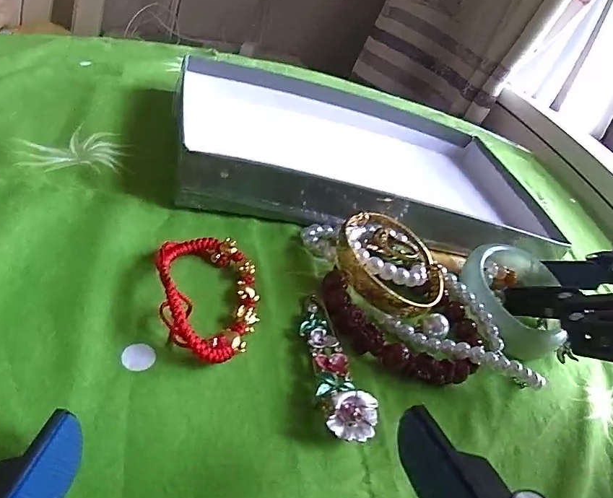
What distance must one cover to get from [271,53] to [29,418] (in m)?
1.116

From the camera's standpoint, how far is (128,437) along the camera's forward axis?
0.410 ft

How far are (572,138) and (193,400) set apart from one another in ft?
2.337

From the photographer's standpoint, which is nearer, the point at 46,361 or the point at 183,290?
the point at 46,361

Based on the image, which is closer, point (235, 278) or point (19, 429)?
point (19, 429)

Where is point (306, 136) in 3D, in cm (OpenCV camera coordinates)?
(0.1, -8.7, 34.1)

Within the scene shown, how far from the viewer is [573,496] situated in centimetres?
16.8

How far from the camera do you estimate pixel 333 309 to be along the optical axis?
0.652ft

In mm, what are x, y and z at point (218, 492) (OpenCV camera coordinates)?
(-26, 76, 122)

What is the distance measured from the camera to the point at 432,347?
0.657ft

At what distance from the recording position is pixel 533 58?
0.716 m

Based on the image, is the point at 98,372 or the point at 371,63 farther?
the point at 371,63

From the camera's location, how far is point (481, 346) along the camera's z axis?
19.9cm

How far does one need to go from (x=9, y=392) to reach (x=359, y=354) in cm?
14.0

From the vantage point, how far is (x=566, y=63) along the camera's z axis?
763mm

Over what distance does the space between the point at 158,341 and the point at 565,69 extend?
0.967 metres

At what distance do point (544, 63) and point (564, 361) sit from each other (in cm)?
73.2

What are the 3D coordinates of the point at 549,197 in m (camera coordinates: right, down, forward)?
(0.313, -0.072, 0.509)

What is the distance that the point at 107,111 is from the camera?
0.278m

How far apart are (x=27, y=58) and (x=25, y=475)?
1.260ft

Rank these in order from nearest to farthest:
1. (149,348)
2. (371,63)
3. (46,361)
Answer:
1. (46,361)
2. (149,348)
3. (371,63)

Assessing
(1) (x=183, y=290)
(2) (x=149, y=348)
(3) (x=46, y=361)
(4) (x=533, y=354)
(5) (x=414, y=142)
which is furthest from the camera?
(5) (x=414, y=142)

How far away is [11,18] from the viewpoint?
0.796 m
